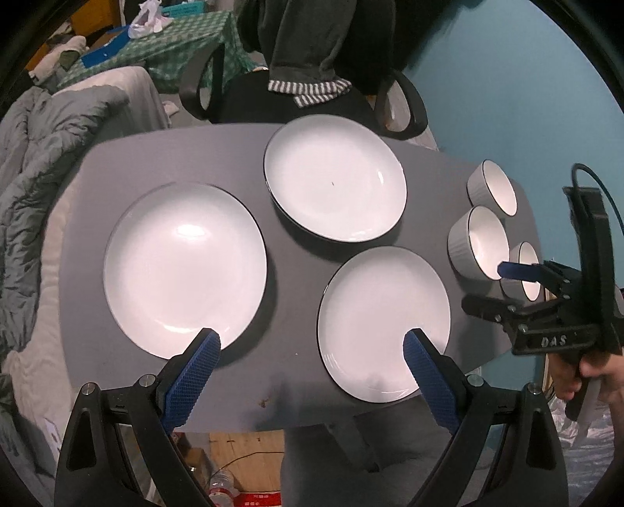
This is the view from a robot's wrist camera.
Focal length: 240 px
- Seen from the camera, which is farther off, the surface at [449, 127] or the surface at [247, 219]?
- I think the surface at [449, 127].
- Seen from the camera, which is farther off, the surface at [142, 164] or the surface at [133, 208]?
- I think the surface at [142, 164].
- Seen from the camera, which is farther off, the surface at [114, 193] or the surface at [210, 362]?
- I think the surface at [114, 193].
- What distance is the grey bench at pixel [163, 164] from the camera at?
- Roughly 23.1 cm.
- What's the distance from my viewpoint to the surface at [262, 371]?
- That's 21.4 cm.
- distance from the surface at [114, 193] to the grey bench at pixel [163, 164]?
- About 7.4 cm.
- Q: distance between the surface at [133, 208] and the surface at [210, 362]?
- The distance is about 19.3 cm.
